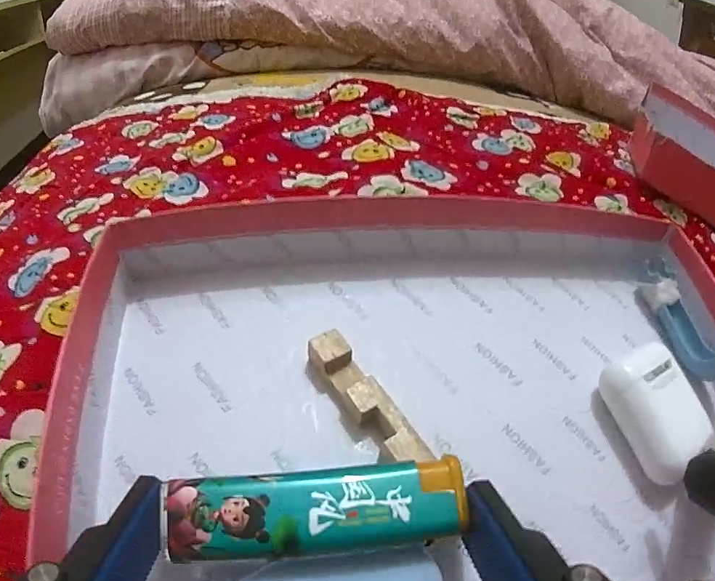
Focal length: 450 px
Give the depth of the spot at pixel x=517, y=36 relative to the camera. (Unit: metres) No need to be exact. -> Around 0.56 m.
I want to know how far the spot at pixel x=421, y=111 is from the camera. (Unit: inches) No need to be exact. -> The camera is 15 in from the spot at pixel x=421, y=111.
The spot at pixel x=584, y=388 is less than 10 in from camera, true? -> yes
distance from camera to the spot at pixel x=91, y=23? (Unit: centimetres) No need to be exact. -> Maybe 49 cm.
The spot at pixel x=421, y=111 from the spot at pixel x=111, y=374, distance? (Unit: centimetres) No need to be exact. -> Approximately 35 cm.
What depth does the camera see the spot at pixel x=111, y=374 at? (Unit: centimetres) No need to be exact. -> It's roughly 14 cm from the lens.
